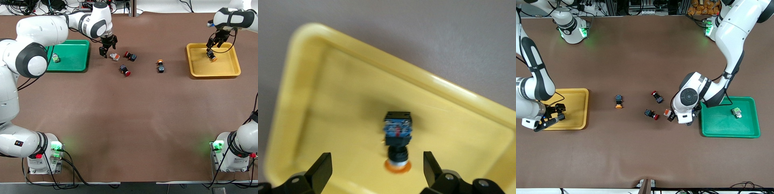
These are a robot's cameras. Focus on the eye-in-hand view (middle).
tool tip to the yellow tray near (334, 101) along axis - 7.2 cm
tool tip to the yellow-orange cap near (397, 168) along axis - 4.0 cm
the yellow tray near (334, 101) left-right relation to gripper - Left
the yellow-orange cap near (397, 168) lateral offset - 2.4 cm right
